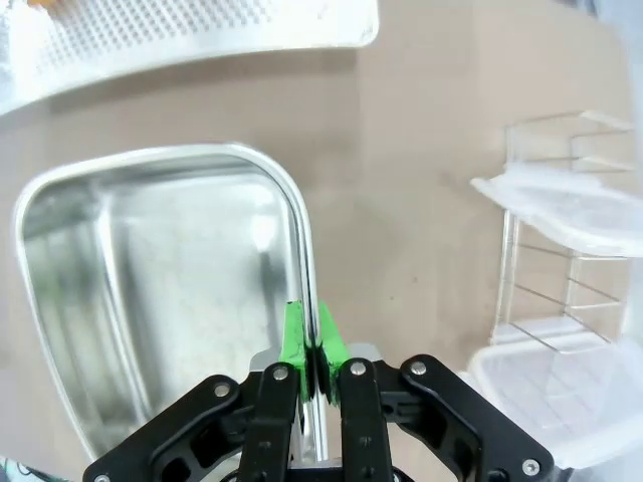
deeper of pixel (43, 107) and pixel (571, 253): Pixel (571, 253).
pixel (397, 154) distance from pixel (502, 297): 17.4 centimetres.
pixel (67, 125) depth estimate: 27.7 centimetres.
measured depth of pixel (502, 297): 33.0 centimetres.
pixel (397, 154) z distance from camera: 30.4 centimetres.
